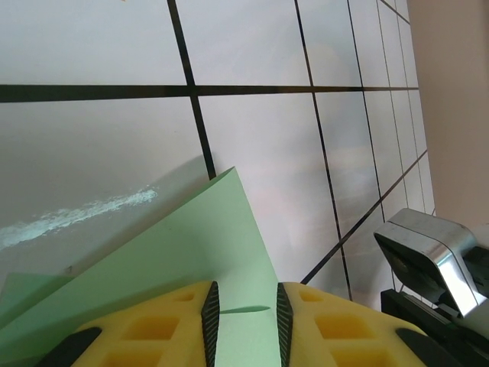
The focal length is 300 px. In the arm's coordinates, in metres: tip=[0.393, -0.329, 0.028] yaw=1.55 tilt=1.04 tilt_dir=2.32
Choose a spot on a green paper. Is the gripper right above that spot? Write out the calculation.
Green paper: at (24, 290)
Going straight down, the gripper lands at: (204, 288)
Error right in the image ≈ -0.054 m
Error up in the image ≈ 0.006 m
Image right, in the arm's axes = (cos(yaw), sin(yaw)) = (cos(1.55), sin(1.55)) = (0.021, 1.000)
Image up, in the arm's axes = (-sin(yaw), cos(yaw)) = (-1.000, 0.021)
Move = error right × image right + error up × image up = -0.054 × (0.021, 1.000) + 0.006 × (-1.000, 0.021) = (-0.007, -0.054) m
Goal = tip + move = (0.393, -0.329) + (-0.007, -0.054) = (0.386, -0.383) m
Length of the move = √((-0.007)² + (-0.054)²) = 0.054 m
Lined up (within 0.02 m)? 0.054 ≥ 0.02, so no
